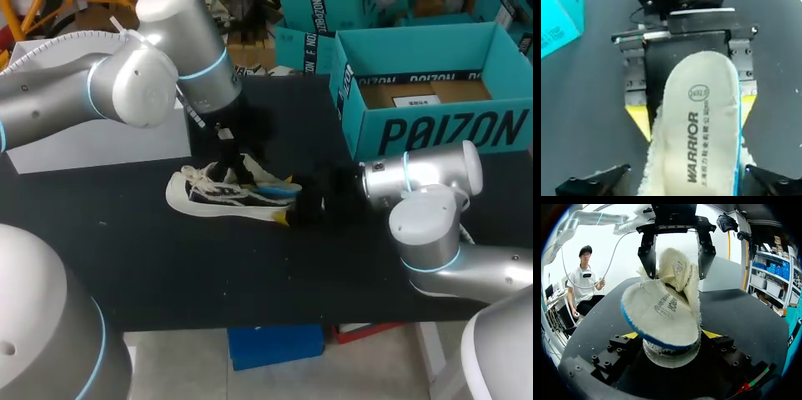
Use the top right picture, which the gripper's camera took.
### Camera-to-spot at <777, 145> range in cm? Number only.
18.3

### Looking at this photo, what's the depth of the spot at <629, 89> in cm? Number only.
17.5

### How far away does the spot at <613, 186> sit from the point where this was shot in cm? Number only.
7.9

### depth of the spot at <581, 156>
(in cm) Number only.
20.2

